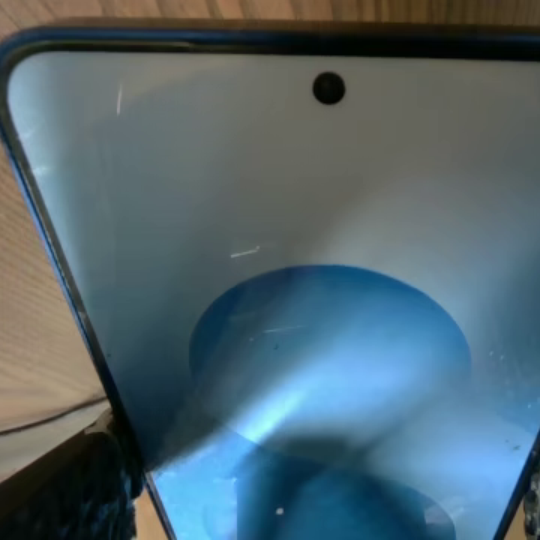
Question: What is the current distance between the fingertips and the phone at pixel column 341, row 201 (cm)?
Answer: 5.3

